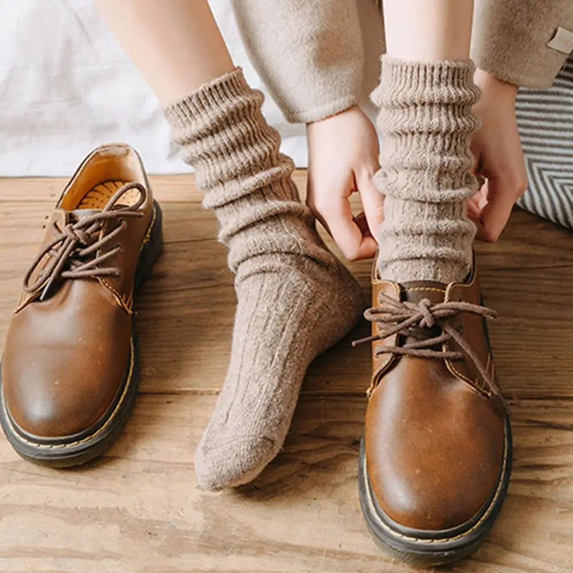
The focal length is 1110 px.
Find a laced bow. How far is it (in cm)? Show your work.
Pixel: (422, 332)
Edges: (366, 311), (508, 407)
Size in the image = sqrt((508 - 366)^2 + (407 - 311)^2) = 171 px
True size: about 11.9 cm
Depth = focal length * true size / size in the image = 1110 * 11.9 / 171 = 77.2 cm
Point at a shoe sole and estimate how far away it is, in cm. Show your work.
Pixel: (432, 540)
Edges: (372, 534), (500, 509)
Size in the image = sqrt((500 - 372)^2 + (534 - 509)^2) = 130 px
True size: about 8.6 cm
Depth = focal length * true size / size in the image = 1110 * 8.6 / 130 = 73.4 cm
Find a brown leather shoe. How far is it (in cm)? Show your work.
Pixel: (432, 423)
Edges: (430, 283), (435, 563)
Size in the image = sqrt((435 - 430)^2 + (563 - 283)^2) = 280 px
True size: about 19.0 cm
Depth = focal length * true size / size in the image = 1110 * 19.0 / 280 = 75.3 cm
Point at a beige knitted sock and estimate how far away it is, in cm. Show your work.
Pixel: (266, 277)
Edges: (240, 71), (274, 455)
Size in the image = sqrt((274 - 240)^2 + (455 - 71)^2) = 386 px
True size: about 28.9 cm
Depth = focal length * true size / size in the image = 1110 * 28.9 / 386 = 83.1 cm
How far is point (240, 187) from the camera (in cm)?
83.0
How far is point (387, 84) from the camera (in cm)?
80.2
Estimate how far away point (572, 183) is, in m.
0.95
